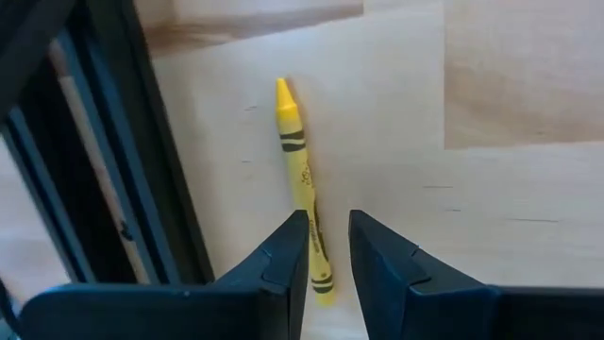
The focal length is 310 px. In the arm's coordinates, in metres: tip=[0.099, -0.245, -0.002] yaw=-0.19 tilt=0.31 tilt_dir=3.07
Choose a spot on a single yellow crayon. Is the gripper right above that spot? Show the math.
Single yellow crayon: pixel (304, 202)
Where the gripper would land: (340, 207)
Error right in the picture ≈ -0.014 m
Error up in the picture ≈ 0.002 m
Picture right, in the arm's axes = (cos(yaw), sin(yaw)) = (cos(-0.19), sin(-0.19)) = (0.982, -0.189)
Picture up, in the arm's axes = (-sin(yaw), cos(yaw)) = (0.189, 0.982)
Move = error right × picture right + error up × picture up = -0.014 × (0.982, -0.189) + 0.002 × (0.189, 0.982) = (-0.013, 0.005) m
New position = tip + move = (0.099, -0.245) + (-0.013, 0.005) = (0.086, -0.240) m
Distance to move = √((-0.013)² + 0.005²) = 0.014 m
Lined up (within 0.02 m)? 0.014 < 0.02, so yes
